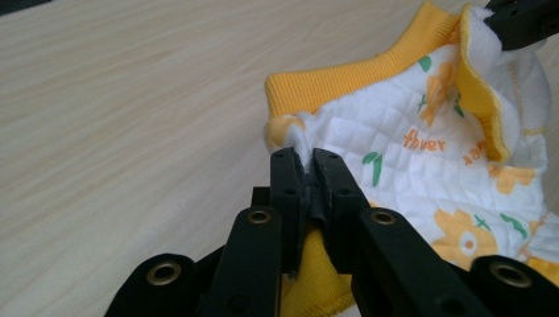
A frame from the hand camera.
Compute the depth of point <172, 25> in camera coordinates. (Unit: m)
Roughly 0.268 meters

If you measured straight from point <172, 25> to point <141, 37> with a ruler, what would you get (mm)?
Roughly 30 millimeters

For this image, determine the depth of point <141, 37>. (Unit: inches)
Roughly 10.1 inches

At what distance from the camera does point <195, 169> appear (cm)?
Roughly 20.1 centimeters

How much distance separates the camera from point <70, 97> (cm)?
Roughly 21.8 centimeters

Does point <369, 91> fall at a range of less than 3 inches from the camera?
No

